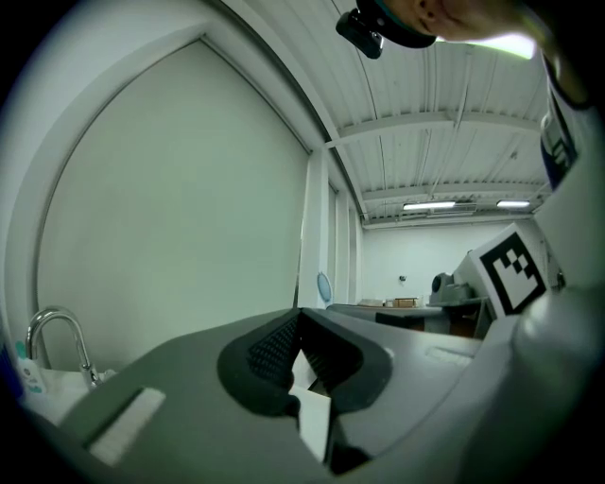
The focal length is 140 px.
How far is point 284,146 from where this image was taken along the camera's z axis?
1.17 m

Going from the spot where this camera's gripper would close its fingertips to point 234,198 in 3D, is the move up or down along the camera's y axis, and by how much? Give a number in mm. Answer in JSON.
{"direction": "up", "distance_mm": 303}

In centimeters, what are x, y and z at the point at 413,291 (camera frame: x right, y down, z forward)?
(311.1, 141.6, 331.4)

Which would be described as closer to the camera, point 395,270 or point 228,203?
point 228,203

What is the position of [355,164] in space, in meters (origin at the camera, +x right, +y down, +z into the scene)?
(0.893, -1.297, 2.165)

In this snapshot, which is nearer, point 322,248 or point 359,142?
point 322,248

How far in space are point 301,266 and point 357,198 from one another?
2177 millimetres

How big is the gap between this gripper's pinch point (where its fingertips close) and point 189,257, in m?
0.66

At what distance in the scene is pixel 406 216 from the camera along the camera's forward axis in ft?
11.66

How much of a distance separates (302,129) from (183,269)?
63.33 inches

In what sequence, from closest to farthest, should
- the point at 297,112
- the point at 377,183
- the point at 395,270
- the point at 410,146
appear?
the point at 297,112
the point at 410,146
the point at 377,183
the point at 395,270

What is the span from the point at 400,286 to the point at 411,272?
52.3 cm

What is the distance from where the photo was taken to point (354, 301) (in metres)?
2.69

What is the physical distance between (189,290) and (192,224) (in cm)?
29.6

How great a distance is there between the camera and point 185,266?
0.51 meters

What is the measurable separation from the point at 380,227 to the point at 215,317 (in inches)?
172.82

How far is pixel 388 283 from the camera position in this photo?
367.5cm

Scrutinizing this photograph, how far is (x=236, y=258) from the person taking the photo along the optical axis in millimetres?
766

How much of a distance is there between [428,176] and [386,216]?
1.97 m

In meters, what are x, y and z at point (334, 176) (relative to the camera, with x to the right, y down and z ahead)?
(0.480, -1.008, 2.063)

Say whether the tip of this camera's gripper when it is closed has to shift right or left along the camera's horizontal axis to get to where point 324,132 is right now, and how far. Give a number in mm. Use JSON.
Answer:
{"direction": "right", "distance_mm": 264}

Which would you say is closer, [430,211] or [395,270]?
[430,211]

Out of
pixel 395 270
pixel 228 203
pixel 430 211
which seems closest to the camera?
pixel 228 203

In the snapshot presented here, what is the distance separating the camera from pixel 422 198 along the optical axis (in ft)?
8.50

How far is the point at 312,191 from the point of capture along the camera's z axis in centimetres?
147.2

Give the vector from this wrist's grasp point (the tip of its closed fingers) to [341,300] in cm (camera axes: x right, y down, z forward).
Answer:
(59.1, 85.7, 196.9)

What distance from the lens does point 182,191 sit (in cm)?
49.6
